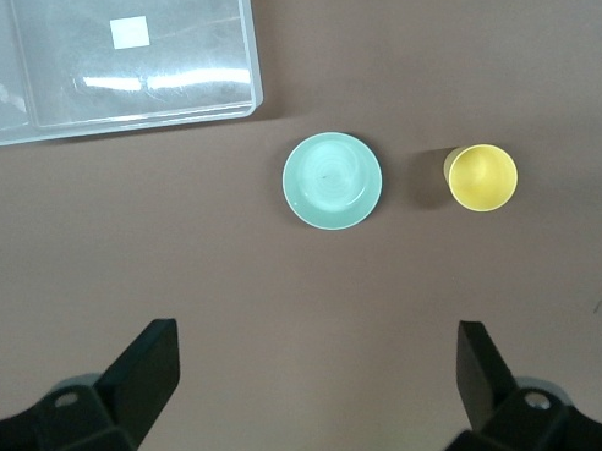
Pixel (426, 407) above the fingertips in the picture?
No.
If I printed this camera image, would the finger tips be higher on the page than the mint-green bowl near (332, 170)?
No.
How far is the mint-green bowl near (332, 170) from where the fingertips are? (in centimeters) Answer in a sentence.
The Euclidean distance from the gripper fingertips to the mint-green bowl is 45.0 cm.
